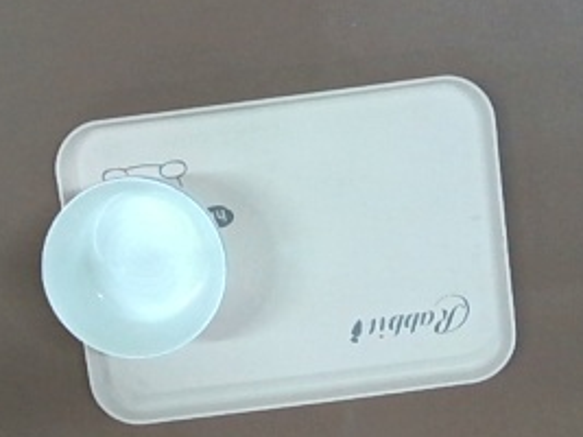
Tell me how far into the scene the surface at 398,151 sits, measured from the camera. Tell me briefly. Estimated at 591 mm.
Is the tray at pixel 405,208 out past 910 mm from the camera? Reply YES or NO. NO
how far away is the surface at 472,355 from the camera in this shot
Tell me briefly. Around 617 mm.
